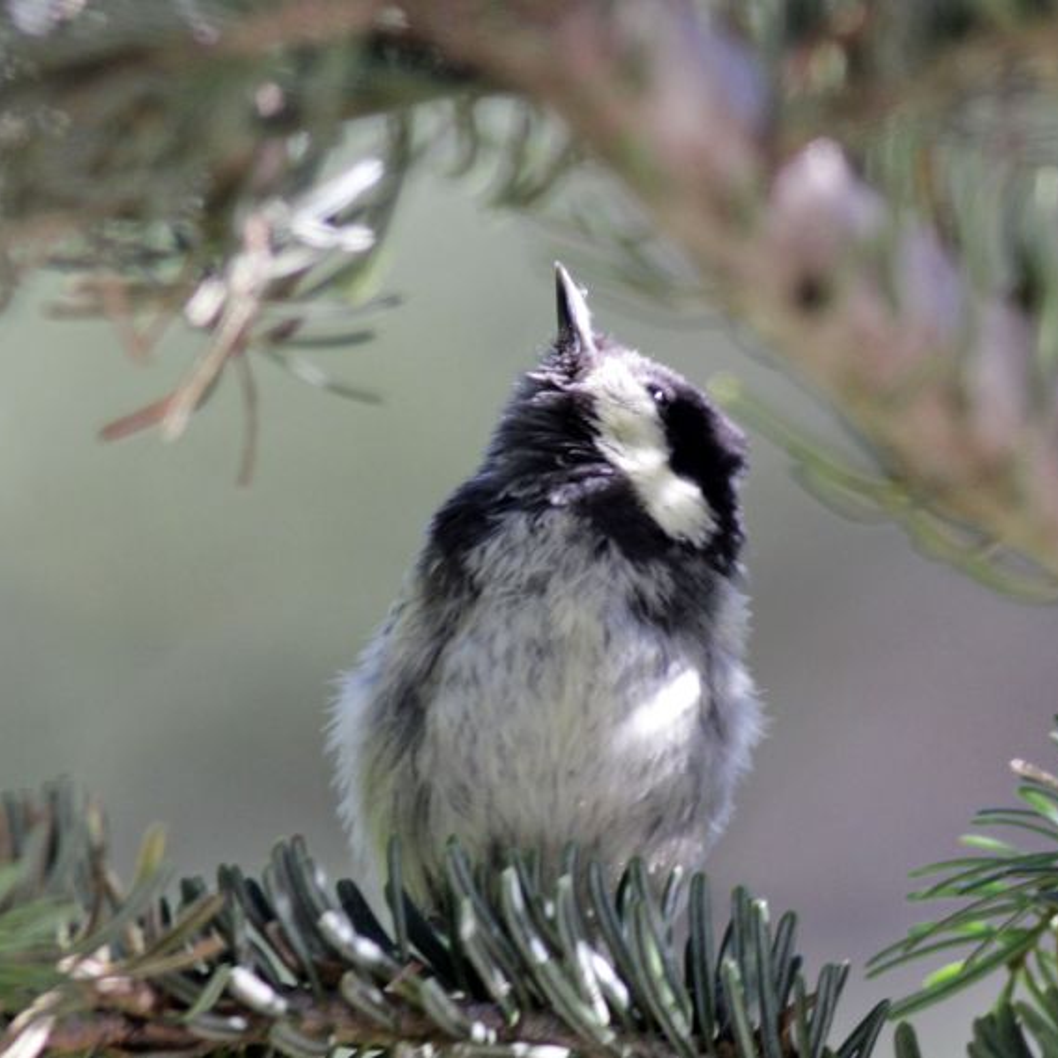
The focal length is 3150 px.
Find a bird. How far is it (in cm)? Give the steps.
Position in the image: (564, 633)
Edges: (434, 897), (657, 363)
Span in the image = sqrt((657 - 434)**2 + (897 - 363)**2) = 579 px
Physical span ~ 6.4 cm
Distance from the camera = focal length * physical span / span in the image = 3150 * 6.4 / 579 = 34.8 cm
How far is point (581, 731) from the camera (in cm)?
34.1
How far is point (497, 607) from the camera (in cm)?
34.4
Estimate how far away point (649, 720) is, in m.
0.34
